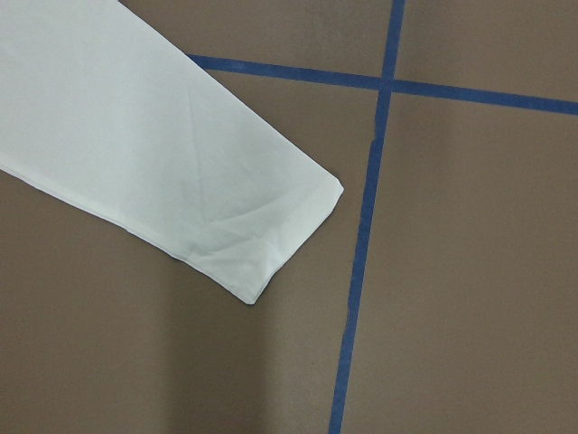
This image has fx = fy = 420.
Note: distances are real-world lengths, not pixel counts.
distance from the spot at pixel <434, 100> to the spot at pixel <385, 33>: 6.7 cm
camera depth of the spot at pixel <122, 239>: 35.4 cm
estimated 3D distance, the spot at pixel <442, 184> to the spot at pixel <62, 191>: 31.5 cm
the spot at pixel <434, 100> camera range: 33.7 cm
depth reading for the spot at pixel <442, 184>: 34.0 cm
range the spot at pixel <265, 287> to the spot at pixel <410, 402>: 15.5 cm
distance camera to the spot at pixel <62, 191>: 35.1 cm
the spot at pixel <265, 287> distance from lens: 34.6 cm
